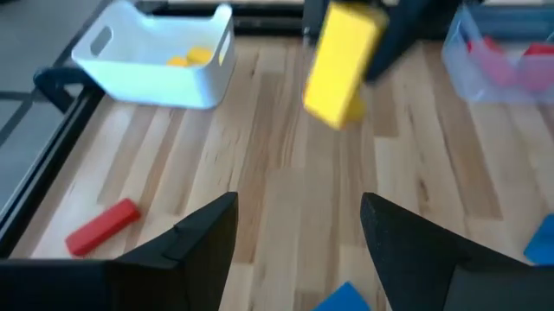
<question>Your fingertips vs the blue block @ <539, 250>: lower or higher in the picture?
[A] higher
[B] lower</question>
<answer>[A]</answer>
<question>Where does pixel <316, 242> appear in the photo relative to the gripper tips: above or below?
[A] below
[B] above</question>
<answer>[A]</answer>
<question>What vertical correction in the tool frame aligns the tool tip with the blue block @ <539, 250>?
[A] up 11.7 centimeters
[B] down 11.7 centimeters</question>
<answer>[B]</answer>
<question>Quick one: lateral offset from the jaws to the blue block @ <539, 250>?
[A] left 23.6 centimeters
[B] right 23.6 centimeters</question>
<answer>[B]</answer>
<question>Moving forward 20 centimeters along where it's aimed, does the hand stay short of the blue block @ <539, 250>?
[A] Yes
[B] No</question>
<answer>[B]</answer>
